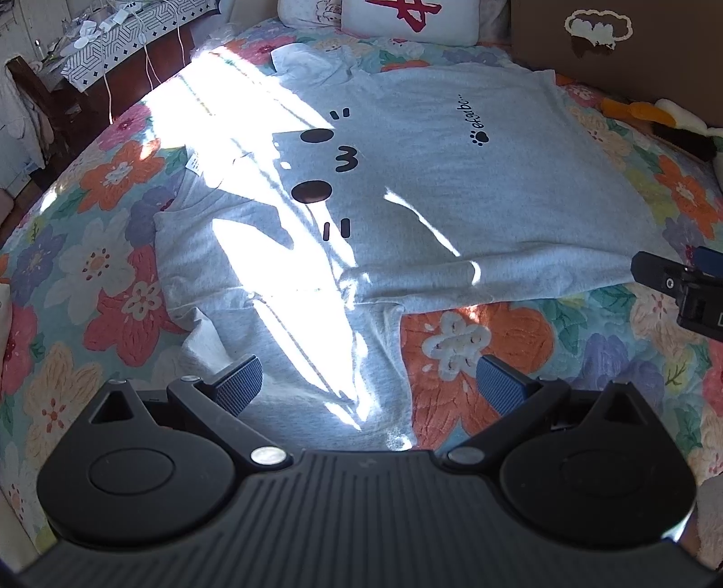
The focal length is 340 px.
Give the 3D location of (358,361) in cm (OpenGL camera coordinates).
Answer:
(-0.7, -6.7, -28.3)

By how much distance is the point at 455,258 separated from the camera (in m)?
0.34

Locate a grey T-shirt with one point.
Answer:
[407,181]

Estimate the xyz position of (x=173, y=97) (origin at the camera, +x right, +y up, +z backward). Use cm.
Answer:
(-40.9, 39.2, -55.6)

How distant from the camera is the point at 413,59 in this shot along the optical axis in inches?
23.24

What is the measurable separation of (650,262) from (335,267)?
27.7 centimetres

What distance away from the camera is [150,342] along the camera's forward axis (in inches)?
11.66

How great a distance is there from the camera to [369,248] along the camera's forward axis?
354 mm

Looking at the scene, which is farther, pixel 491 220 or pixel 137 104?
pixel 137 104

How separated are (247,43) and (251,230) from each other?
0.68 meters

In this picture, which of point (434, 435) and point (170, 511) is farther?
point (434, 435)

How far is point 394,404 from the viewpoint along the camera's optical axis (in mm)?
258

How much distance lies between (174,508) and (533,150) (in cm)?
55.1

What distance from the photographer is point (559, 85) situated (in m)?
0.55

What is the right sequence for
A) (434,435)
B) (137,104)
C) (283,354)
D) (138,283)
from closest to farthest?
(434,435)
(283,354)
(138,283)
(137,104)

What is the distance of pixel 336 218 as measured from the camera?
376 mm

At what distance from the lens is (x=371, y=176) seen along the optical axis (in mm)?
412

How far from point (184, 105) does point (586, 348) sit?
2.491 feet
